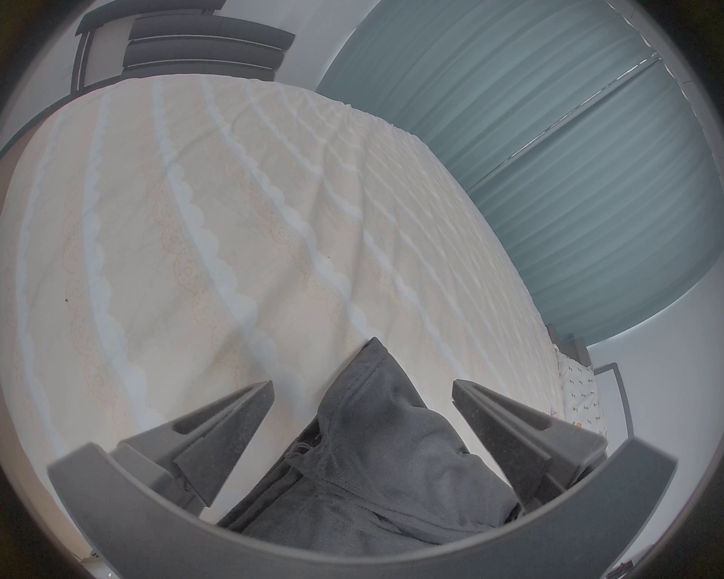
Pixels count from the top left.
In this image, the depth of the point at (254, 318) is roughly 0.115 meters.
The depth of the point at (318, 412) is 0.107 meters.
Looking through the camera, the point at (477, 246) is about 0.517 meters away.
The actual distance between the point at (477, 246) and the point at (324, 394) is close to 0.574 meters.
